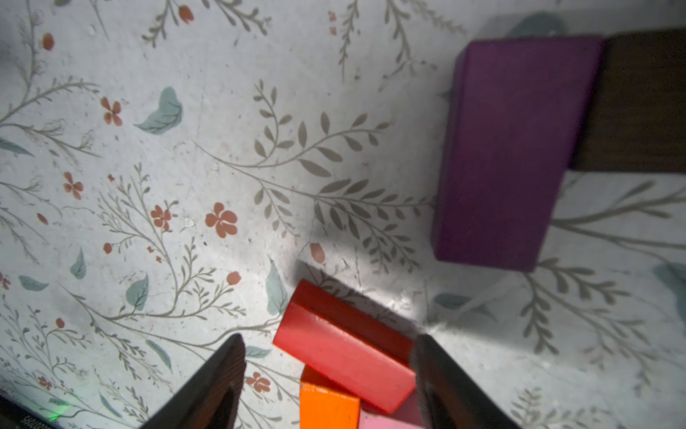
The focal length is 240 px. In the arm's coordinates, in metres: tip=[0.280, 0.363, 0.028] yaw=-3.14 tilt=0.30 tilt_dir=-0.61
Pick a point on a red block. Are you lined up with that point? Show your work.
Red block: pixel (345, 356)
Where the gripper would land: (337, 339)
Offset right in the image ≈ 0.004 m
Offset up in the image ≈ -0.008 m
Image right, in the arm's axes = (cos(yaw), sin(yaw)) = (cos(-3.14), sin(-3.14)) = (-1.000, -0.002)
Image up, in the arm's axes = (-sin(yaw), cos(yaw)) = (0.002, -1.000)
Move = offset right · image right + offset up · image up = 0.004 · (-1.000, -0.002) + (-0.008) · (0.002, -1.000) = (-0.004, 0.008) m
Target = tip + move = (0.280, 0.363) + (-0.004, 0.008) = (0.276, 0.371) m
Length of the move = √((-0.004)² + 0.008²) = 0.009 m
Lined up (within 0.02 m)? 0.009 < 0.02, so yes
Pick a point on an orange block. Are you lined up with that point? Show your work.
Orange block: pixel (329, 406)
Where the gripper would land: (337, 339)
Offset right in the image ≈ -0.003 m
Offset up in the image ≈ -0.039 m
Image right, in the arm's axes = (cos(yaw), sin(yaw)) = (cos(-3.14), sin(-3.14)) = (-1.000, -0.002)
Image up, in the arm's axes = (-sin(yaw), cos(yaw)) = (0.002, -1.000)
Move = offset right · image right + offset up · image up = -0.003 · (-1.000, -0.002) + (-0.039) · (0.002, -1.000) = (0.003, 0.039) m
Target = tip + move = (0.280, 0.363) + (0.003, 0.039) = (0.283, 0.402) m
Length of the move = √(0.003² + 0.039²) = 0.039 m
Lined up (within 0.02 m)? 0.039 ≥ 0.02, so no
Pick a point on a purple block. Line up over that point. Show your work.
Purple block: pixel (512, 148)
Where the gripper would land: (337, 339)
Offset right in the image ≈ 0.048 m
Offset up in the image ≈ 0.072 m
Image right, in the arm's axes = (cos(yaw), sin(yaw)) = (cos(-3.14), sin(-3.14)) = (-1.000, -0.002)
Image up, in the arm's axes = (-sin(yaw), cos(yaw)) = (0.002, -1.000)
Move = offset right · image right + offset up · image up = 0.048 · (-1.000, -0.002) + 0.072 · (0.002, -1.000) = (-0.048, -0.072) m
Target = tip + move = (0.280, 0.363) + (-0.048, -0.072) = (0.232, 0.291) m
Length of the move = √((-0.048)² + (-0.072)²) = 0.087 m
Lined up to begin with (within 0.02 m)? 0.087 ≥ 0.02, so no
